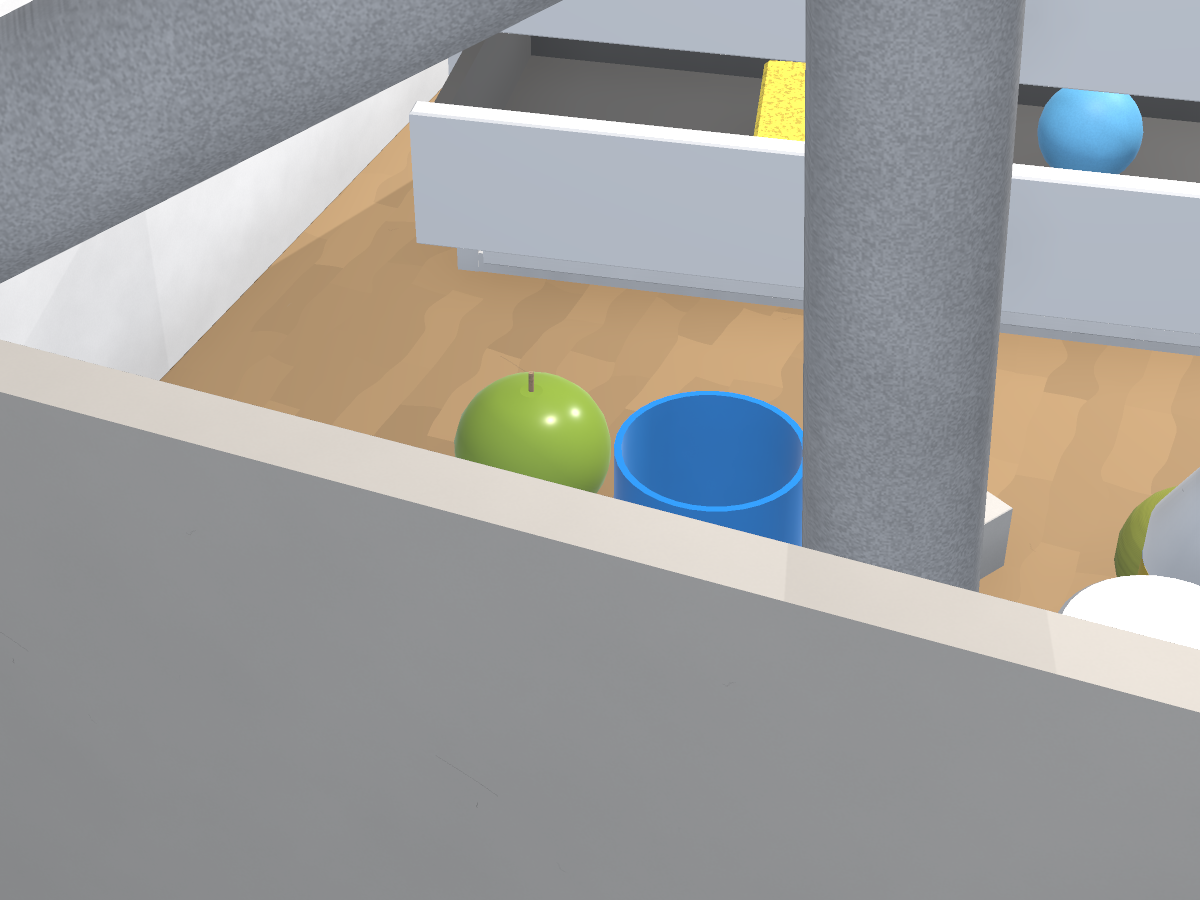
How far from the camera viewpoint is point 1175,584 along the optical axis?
76.9cm

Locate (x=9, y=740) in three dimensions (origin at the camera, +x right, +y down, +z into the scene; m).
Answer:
(-0.180, 0.089, 0.645)

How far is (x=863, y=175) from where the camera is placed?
0.524 metres

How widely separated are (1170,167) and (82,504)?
658 millimetres

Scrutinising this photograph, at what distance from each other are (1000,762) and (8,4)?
611 millimetres

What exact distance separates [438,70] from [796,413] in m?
0.428

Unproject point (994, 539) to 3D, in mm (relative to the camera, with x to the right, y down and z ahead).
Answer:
(176, 40, 945)

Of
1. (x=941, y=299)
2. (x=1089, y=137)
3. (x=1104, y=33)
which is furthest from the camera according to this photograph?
(x=1089, y=137)

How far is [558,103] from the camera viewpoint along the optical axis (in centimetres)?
109.7

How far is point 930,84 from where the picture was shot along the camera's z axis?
503 mm

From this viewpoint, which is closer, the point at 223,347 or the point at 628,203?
the point at 628,203

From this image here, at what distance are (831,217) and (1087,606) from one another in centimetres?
27.4

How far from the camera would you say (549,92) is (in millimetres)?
1106

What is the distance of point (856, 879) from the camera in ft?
1.753

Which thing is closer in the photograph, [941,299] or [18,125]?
[18,125]

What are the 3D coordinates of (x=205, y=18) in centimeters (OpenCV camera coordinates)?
(-8.5, -9.3, 45.4)

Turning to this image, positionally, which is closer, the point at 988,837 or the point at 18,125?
the point at 18,125

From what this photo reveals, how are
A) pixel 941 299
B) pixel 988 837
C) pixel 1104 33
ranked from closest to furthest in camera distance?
pixel 988 837 → pixel 941 299 → pixel 1104 33

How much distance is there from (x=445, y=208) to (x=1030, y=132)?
0.310 m

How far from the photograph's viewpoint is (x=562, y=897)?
58.5 centimetres

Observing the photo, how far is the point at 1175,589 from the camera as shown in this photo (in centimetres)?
76.7

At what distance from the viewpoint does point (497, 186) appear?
96.5 centimetres

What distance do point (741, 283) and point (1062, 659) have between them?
0.651m
